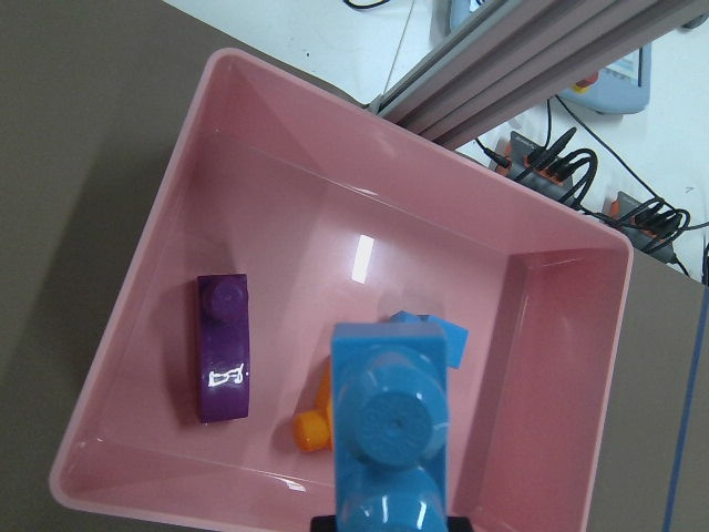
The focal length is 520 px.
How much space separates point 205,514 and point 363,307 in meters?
0.19

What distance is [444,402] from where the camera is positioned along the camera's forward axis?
13.7cm

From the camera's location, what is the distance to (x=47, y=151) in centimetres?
33.2

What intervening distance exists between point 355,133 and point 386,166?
0.04 meters

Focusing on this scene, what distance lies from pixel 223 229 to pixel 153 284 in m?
0.06

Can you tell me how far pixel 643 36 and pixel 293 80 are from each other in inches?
7.03

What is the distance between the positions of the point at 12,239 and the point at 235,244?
137 millimetres

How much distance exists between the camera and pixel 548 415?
397mm

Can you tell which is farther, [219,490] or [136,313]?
[136,313]

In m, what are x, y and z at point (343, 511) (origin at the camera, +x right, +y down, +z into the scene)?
(-0.003, 0.065, 0.138)

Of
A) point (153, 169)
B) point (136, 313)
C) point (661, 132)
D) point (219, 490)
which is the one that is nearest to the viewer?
point (219, 490)

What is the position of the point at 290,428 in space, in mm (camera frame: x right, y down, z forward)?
(-47, 116, 374)

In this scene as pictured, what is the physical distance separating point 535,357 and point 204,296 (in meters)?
0.28

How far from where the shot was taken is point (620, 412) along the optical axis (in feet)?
1.64

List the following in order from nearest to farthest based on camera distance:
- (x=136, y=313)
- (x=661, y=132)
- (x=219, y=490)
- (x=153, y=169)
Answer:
(x=219, y=490) < (x=136, y=313) < (x=153, y=169) < (x=661, y=132)

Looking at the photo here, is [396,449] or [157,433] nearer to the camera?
[396,449]

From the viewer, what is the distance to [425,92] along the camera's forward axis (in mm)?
334

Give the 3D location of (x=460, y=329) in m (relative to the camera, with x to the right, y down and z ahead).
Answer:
(0.081, 0.047, 0.399)

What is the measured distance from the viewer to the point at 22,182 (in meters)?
0.33

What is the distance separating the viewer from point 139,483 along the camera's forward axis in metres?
0.28

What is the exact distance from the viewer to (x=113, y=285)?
338mm

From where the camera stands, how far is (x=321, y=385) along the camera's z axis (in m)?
0.38

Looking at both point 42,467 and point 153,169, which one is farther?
point 153,169
